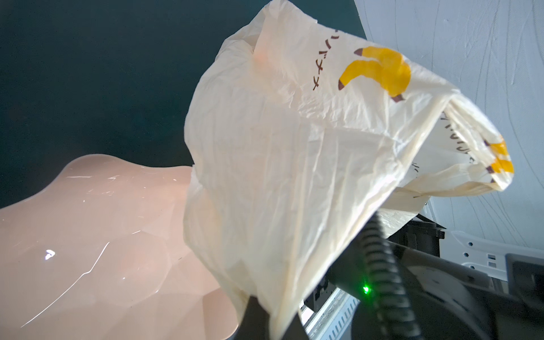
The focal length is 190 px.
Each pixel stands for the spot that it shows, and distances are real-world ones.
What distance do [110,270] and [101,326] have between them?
0.172ft

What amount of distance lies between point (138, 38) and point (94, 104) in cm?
10.1

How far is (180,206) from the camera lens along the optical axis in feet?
0.82

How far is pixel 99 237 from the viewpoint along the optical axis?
0.696 feet

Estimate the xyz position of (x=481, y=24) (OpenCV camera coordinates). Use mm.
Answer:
(461, -287, 412)

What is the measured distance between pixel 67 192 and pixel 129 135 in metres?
0.09

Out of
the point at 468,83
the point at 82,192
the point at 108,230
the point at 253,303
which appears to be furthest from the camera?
the point at 468,83

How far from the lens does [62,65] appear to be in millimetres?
215

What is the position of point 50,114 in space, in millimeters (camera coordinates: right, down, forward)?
(-240, -54, 208)

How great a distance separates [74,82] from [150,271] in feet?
0.75

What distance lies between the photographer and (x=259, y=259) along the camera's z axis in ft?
0.28

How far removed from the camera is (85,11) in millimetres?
229

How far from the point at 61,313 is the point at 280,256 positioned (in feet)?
0.86

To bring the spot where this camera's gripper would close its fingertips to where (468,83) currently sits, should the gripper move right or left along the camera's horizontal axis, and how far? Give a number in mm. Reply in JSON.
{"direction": "right", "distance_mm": 490}

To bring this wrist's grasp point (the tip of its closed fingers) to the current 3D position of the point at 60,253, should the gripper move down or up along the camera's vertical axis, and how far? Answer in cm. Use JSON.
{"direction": "down", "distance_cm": 3.2}

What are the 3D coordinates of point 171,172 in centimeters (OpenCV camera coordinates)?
(-11.1, 0.6, 21.5)

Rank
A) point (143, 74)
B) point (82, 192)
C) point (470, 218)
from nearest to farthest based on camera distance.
point (82, 192) < point (143, 74) < point (470, 218)

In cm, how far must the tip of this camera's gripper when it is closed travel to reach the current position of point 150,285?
22.3

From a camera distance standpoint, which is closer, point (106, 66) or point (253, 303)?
point (253, 303)

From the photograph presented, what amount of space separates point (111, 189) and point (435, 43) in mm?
717

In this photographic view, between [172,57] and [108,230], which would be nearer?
[108,230]

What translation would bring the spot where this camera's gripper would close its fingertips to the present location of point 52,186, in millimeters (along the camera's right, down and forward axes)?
(-191, -34, 73)

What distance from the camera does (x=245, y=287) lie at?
8.4cm

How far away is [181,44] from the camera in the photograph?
281 millimetres

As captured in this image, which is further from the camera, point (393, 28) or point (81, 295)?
point (393, 28)

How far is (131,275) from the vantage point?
227mm

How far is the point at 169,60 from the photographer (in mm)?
272
